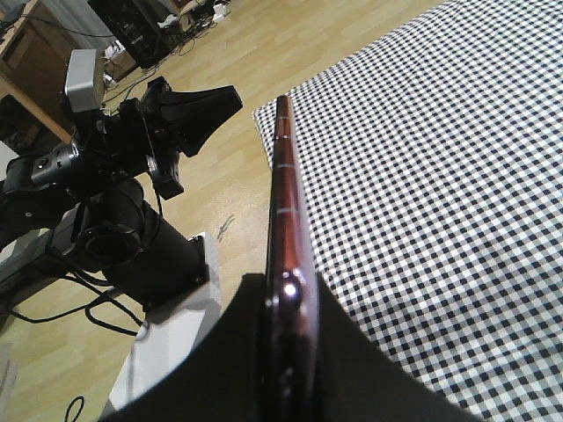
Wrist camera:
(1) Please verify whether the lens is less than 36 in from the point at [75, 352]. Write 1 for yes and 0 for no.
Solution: 0
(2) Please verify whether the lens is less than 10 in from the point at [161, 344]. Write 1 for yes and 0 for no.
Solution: 0
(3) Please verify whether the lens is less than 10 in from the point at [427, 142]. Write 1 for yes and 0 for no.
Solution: 0
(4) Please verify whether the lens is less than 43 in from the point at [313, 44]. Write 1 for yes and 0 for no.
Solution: 0
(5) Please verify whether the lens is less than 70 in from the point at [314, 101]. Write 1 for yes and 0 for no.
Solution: 1
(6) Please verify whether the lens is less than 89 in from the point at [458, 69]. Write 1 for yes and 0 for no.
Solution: 1
